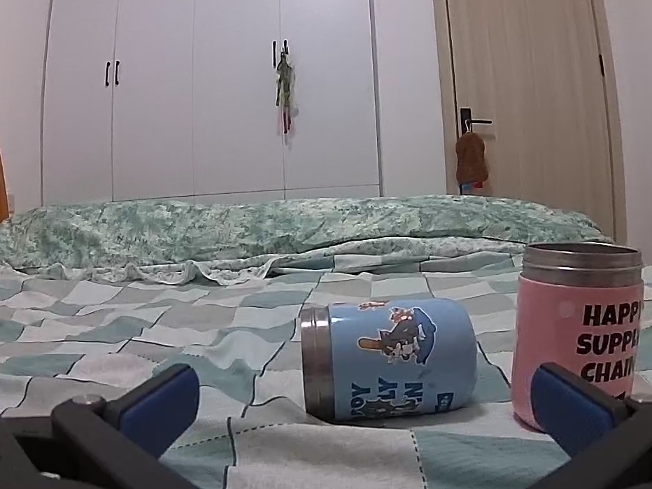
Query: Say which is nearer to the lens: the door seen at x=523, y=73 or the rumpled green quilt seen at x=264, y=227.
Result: The rumpled green quilt
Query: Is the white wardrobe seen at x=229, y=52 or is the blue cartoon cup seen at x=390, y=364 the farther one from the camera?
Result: The white wardrobe
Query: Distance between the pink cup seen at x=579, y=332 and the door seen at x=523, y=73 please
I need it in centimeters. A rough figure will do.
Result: 234 cm
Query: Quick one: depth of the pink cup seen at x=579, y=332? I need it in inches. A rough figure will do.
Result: 11 in
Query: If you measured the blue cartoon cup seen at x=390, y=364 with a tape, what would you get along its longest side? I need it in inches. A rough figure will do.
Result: 5 in
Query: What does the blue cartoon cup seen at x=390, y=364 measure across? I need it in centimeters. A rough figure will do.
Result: 8 cm
